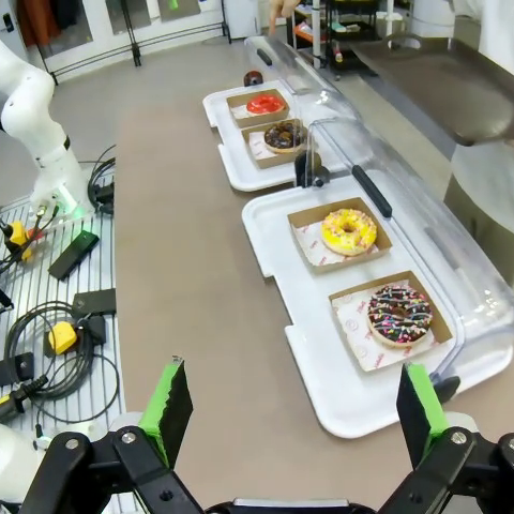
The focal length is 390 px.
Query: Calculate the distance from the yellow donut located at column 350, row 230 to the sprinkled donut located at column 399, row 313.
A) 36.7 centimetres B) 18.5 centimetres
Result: B
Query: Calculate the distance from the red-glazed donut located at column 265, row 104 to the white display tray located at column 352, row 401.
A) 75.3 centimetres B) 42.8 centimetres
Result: A
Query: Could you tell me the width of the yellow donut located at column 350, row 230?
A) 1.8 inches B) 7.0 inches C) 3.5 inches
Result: C
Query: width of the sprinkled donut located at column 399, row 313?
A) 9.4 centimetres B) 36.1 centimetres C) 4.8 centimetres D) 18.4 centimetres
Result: A
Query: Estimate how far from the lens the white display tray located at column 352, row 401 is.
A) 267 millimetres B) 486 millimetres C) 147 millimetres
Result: B
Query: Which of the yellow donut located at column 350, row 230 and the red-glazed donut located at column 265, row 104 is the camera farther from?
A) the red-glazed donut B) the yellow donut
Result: A
